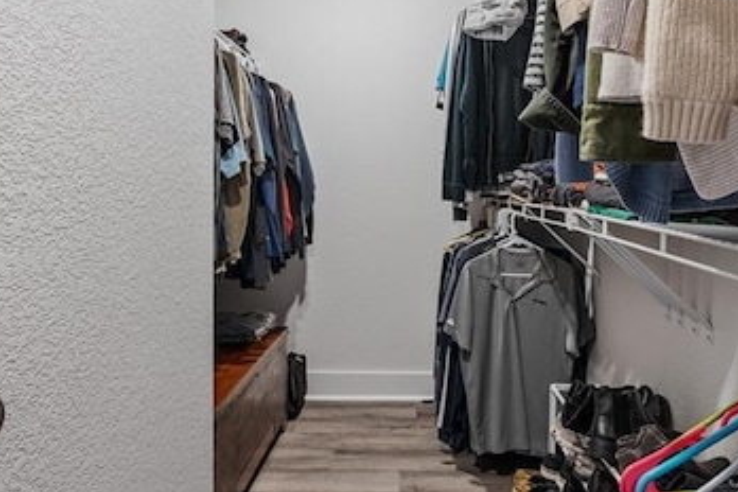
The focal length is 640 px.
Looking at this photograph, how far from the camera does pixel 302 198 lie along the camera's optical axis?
2.97m

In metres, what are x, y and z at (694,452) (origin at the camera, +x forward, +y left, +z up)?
(0.79, -0.40, -0.25)

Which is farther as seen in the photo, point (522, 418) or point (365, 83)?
point (365, 83)

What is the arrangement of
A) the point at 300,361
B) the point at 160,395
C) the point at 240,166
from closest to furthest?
the point at 160,395 → the point at 240,166 → the point at 300,361

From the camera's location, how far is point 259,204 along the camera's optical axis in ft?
8.16

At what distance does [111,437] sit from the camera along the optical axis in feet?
3.79

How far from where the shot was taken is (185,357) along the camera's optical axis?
150 centimetres

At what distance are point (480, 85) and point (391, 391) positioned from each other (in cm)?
180

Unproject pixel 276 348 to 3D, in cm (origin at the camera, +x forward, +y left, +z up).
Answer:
(285, 39, -43)

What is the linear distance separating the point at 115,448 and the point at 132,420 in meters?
0.07

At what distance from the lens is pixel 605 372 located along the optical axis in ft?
7.83

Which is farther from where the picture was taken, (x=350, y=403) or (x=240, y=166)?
(x=350, y=403)

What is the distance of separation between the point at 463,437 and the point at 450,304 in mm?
537

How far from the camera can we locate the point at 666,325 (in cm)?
185

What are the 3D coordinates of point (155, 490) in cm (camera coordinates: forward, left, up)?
(136, 42, -48)

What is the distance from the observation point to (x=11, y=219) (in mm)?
835

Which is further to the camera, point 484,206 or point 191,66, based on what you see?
point 484,206

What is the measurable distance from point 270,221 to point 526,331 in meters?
1.08

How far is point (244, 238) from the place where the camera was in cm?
243

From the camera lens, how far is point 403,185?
11.1 feet

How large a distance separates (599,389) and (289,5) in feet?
8.04

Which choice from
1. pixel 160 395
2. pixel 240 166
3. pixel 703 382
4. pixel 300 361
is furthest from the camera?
pixel 300 361

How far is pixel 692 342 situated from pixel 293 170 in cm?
177
